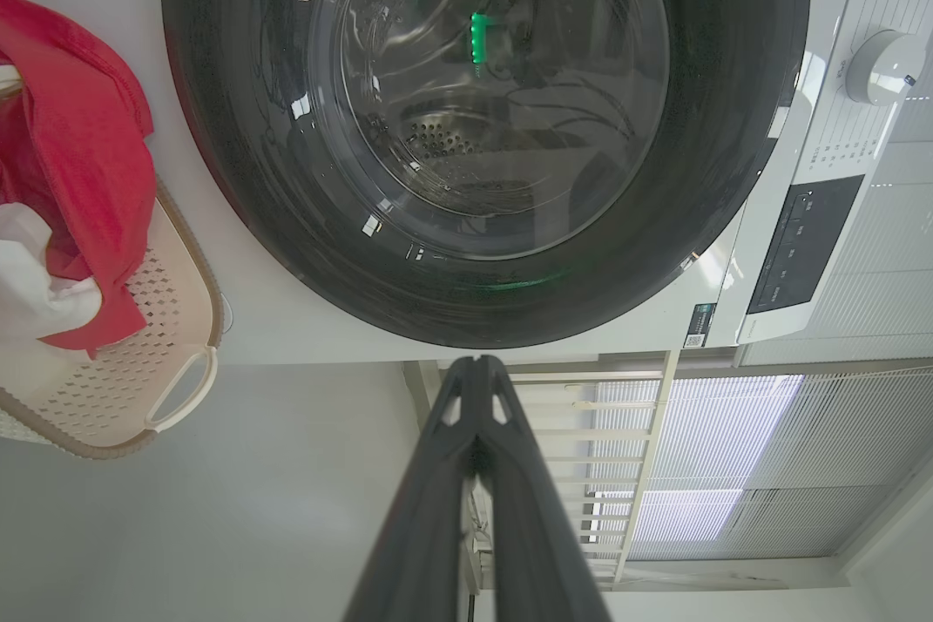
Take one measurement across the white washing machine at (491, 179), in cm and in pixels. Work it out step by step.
Physical span ≈ 63.4 cm
Opposite edges: (215, 179), (868, 179)
Span in pixels = 868 - 215 = 653 px
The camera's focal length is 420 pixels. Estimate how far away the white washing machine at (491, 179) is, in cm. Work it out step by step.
Distance from the camera = focal length × physical span / span in pixels = 420 × 63.4 / 653 = 40.8 cm
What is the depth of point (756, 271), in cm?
46.0
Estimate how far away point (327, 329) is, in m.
0.54
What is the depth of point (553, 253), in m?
0.42
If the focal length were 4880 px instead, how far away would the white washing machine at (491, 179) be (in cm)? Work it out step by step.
Distance from the camera = focal length × physical span / span in pixels = 4880 × 63.4 / 653 = 473.8 cm
